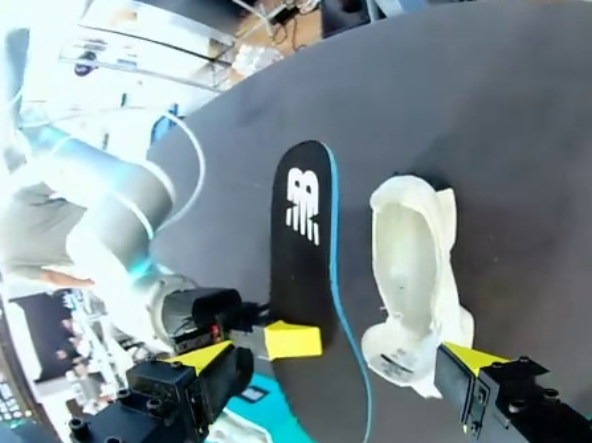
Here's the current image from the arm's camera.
How much distance separates the camera from the insole at [310, 240], in centimeters? No need to be exact.
20 centimeters
Need depth of pixel [387, 340] from the camera. Answer in centimeters. No need to be exact.
24 centimeters
What distance is pixel [135, 218] from the camera at, in centimeters? No need to be exact.
32 centimeters
